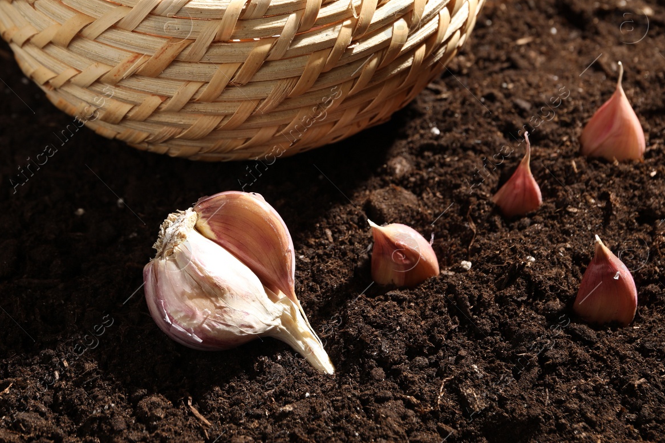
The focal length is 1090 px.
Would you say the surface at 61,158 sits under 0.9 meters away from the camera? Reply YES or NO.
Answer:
YES
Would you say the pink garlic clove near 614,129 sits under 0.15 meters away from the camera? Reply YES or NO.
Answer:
NO
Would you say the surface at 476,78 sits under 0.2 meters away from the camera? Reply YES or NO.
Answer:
NO
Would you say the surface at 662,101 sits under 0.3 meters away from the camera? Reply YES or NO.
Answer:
NO
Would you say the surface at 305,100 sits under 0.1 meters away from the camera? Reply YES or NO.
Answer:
NO
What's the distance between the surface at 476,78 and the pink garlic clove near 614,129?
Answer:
Approximately 0.061 meters.
